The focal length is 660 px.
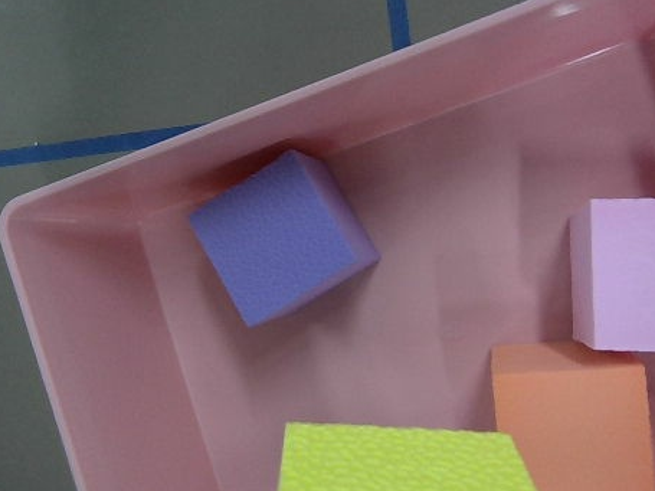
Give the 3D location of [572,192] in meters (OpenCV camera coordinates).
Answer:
(0.124, -0.027, 0.332)

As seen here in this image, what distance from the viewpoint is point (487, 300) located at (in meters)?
0.344

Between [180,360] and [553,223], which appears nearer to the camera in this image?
[553,223]

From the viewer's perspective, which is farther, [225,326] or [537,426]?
[225,326]

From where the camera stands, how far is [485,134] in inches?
13.45

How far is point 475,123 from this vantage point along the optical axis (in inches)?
13.49

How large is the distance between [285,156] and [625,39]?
175 millimetres

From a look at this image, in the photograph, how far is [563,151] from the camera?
33.3 cm

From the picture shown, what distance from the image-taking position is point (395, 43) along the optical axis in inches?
13.93

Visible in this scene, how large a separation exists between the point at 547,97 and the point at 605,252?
9.9cm

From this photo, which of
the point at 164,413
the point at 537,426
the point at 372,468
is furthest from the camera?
the point at 164,413

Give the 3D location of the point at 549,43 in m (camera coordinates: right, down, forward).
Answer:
(0.098, -0.089, 0.289)

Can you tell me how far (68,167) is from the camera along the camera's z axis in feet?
1.315

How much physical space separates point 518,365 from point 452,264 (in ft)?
0.229

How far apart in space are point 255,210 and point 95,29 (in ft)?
0.556

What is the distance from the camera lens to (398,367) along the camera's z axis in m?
0.356

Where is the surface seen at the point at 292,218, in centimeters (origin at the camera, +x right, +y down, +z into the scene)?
(-1.6, -1.3, 31.1)

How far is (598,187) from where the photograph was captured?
1.081ft

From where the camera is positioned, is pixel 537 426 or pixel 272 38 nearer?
pixel 537 426

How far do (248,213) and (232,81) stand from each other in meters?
0.099

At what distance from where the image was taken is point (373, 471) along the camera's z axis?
140 millimetres

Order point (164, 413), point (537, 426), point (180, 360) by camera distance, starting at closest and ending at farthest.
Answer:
point (537, 426) < point (164, 413) < point (180, 360)

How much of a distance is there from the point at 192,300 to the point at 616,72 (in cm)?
25.7
